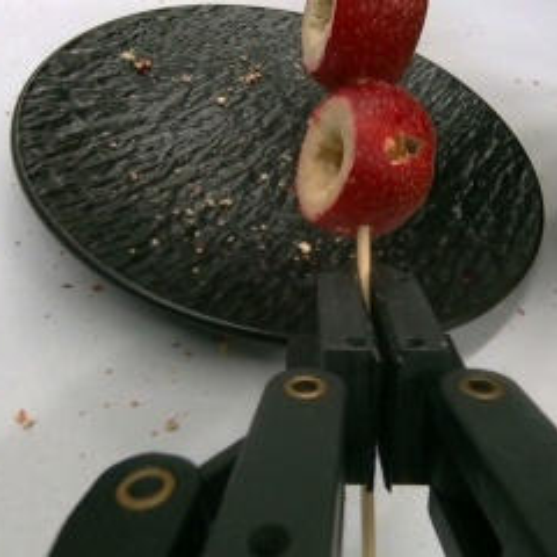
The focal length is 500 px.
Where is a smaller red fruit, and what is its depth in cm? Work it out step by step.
Position in the image: (370, 142)
Opposite edges: (360, 223), (374, 82)
Size in pixels = sqrt((374 - 360)^2 + (223 - 82)^2) = 142 px
Actual size: about 2.6 cm
Depth = focal length * actual size / size in pixels = 500 * 2.6 / 142 = 9.2 cm
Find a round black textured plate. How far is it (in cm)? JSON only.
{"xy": [156, 149], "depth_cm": 19.5}
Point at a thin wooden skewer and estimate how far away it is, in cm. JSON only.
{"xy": [363, 242], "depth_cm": 9.9}
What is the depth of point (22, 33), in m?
0.25
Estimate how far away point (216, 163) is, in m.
0.20
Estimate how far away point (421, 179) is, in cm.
9.2
